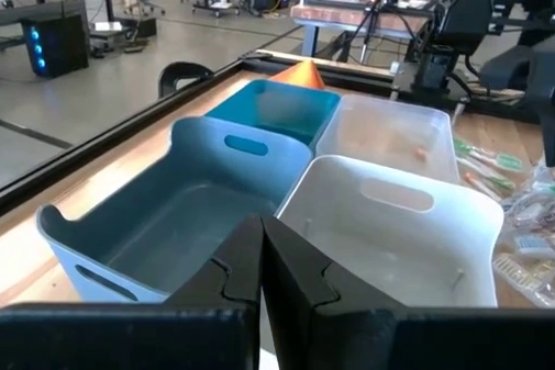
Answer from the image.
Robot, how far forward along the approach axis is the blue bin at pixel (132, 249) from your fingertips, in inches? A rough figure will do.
7 in.

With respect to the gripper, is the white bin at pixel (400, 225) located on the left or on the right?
Pretty sure it's right.

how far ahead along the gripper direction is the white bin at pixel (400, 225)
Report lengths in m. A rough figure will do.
Roughly 0.17 m.

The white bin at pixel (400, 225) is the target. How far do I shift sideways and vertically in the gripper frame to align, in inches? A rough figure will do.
It's 5 in right and 3 in down.

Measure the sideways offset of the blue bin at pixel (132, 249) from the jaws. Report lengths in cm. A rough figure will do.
9 cm left or so.

